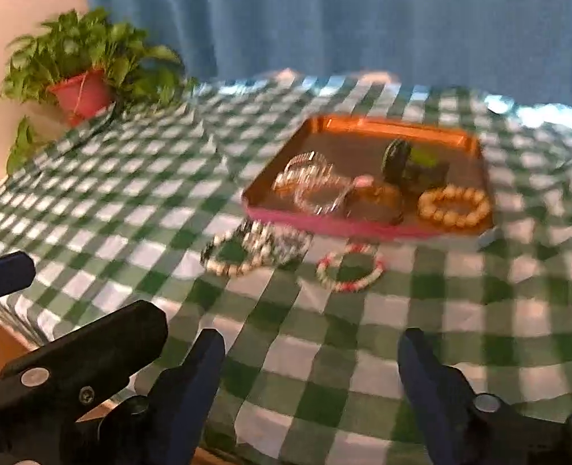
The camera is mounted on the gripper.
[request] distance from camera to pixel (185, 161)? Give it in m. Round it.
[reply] 0.49 m
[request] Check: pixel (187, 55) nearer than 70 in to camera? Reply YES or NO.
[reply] YES
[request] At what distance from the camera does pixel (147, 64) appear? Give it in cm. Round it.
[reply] 70 cm
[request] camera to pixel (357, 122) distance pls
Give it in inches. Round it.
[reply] 19 in
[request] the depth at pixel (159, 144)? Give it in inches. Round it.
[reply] 22 in
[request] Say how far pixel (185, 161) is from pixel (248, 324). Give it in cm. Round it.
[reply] 31 cm
